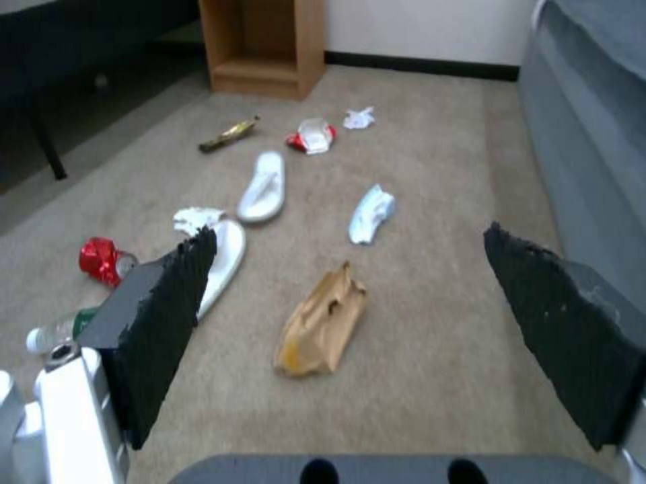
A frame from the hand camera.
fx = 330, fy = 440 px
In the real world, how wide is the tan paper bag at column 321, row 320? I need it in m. Approximately 0.099 m.
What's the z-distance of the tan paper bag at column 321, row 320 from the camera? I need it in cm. It's 51.9 cm away.
